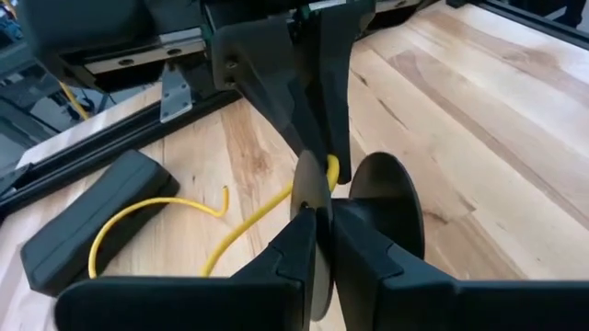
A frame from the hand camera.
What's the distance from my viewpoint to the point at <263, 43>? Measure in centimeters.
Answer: 11.5 centimeters.
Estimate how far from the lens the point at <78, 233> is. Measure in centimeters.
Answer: 29.5 centimeters.
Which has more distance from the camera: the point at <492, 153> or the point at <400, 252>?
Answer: The point at <492, 153>.
